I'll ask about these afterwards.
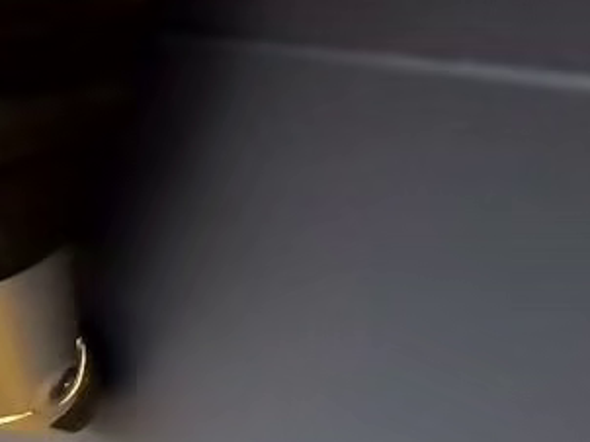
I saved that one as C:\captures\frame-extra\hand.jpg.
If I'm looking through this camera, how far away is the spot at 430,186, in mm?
79mm.
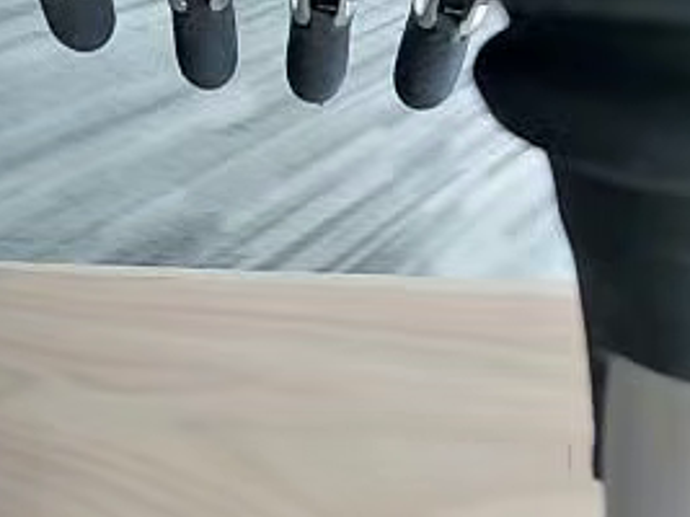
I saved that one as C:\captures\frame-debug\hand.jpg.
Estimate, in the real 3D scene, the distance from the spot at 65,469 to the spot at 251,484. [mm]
121mm.
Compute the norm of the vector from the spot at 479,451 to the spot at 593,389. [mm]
142mm.
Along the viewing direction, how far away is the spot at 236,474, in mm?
273mm.
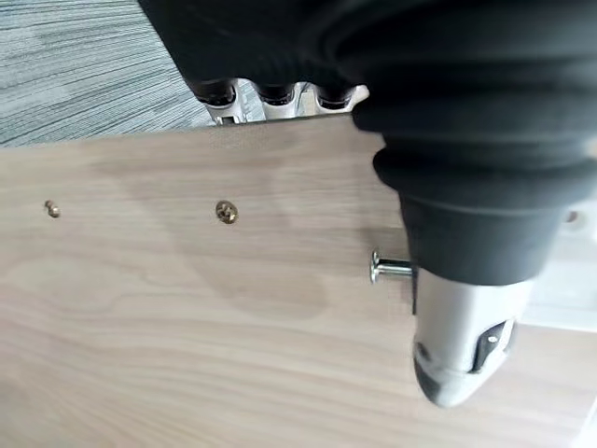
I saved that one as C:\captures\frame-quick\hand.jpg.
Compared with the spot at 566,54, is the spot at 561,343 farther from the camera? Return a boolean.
True
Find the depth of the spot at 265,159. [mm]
97mm.
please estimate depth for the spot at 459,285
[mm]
61mm.
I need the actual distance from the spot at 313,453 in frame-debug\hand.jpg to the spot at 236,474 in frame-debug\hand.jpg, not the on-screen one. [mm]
39mm.
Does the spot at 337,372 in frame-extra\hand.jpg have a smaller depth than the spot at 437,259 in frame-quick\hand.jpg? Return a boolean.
False
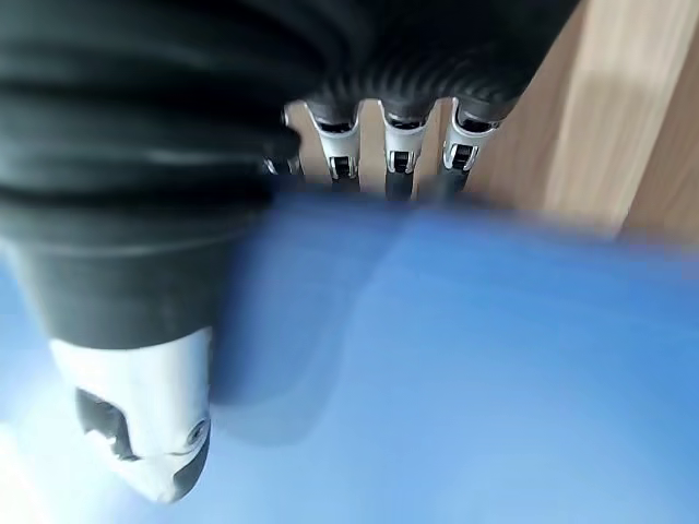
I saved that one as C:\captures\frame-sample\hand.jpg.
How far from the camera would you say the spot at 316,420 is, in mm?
110mm.
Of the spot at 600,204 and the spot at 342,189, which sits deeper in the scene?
The spot at 600,204.
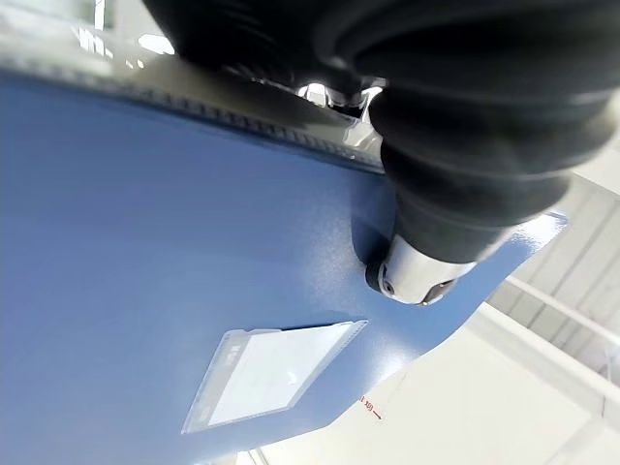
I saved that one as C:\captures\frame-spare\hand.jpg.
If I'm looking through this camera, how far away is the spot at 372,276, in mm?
108mm.
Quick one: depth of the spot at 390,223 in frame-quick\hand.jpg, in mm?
89mm.
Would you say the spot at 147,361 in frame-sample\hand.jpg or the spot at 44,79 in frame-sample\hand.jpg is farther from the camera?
The spot at 147,361 in frame-sample\hand.jpg.
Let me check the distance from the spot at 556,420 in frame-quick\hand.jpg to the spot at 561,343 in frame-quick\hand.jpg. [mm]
38mm.
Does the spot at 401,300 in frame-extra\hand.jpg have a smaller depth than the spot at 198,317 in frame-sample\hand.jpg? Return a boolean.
False
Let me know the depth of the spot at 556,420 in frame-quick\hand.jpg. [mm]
97mm.
